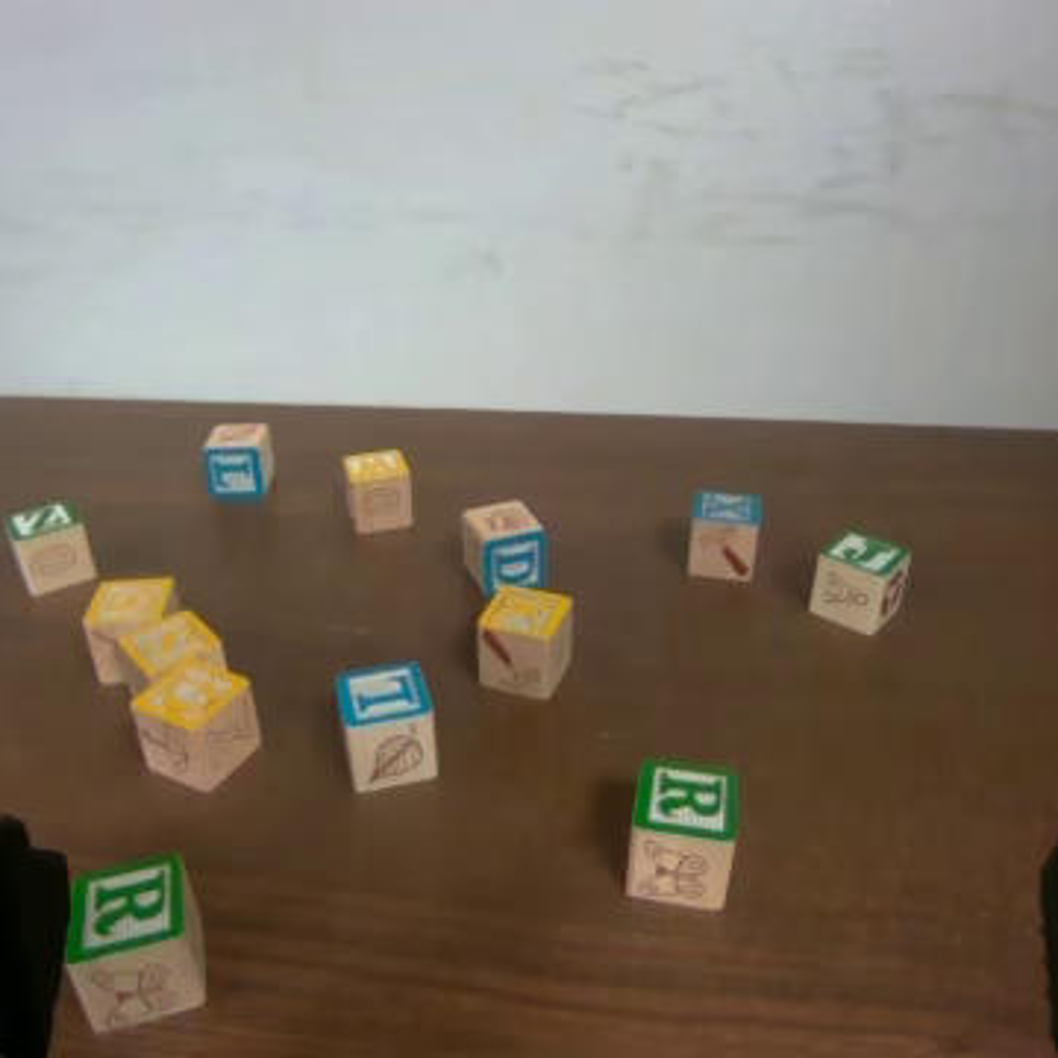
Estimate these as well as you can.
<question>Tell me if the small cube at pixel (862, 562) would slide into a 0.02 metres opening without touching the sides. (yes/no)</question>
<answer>No.</answer>
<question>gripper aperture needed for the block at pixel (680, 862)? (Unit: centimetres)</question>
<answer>3.0 centimetres.</answer>
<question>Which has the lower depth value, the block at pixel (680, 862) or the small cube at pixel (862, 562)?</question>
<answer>The block.</answer>
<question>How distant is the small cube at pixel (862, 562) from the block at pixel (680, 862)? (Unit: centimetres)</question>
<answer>18.5 centimetres.</answer>
